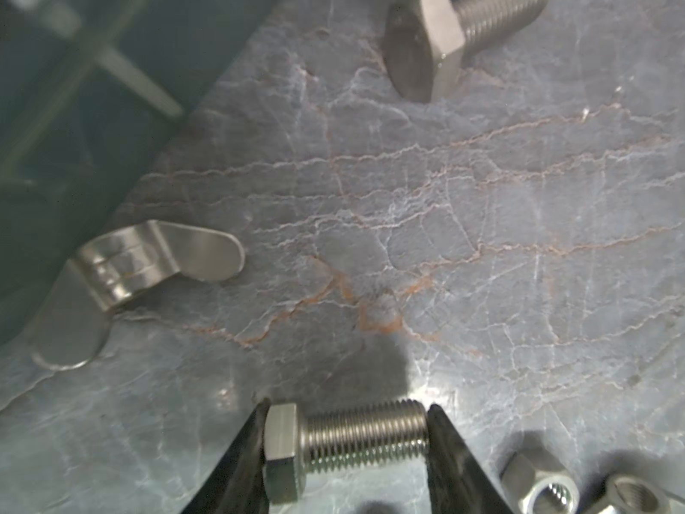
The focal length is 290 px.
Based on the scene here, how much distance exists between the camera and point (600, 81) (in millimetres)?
103

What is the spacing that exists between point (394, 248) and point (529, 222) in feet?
0.174

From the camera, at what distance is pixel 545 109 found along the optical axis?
10.2 cm

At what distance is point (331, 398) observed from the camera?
4.12 inches

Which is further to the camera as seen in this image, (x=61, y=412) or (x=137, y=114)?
(x=61, y=412)

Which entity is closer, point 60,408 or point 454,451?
point 454,451

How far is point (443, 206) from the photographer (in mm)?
101

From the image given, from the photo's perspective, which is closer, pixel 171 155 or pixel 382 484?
pixel 171 155

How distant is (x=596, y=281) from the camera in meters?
0.113

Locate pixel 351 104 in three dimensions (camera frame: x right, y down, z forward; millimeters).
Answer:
(3, -47, 93)

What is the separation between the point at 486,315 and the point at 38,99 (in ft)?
0.418

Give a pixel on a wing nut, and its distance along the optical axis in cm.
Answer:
(129, 285), 7.8 cm

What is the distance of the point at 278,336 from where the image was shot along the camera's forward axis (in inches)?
3.92

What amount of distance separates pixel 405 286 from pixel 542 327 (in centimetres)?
5.9

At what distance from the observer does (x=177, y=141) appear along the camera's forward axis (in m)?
0.088

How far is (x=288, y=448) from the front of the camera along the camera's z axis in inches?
3.02

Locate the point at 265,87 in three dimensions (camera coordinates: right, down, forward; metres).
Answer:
(-0.024, -0.049, 0.089)
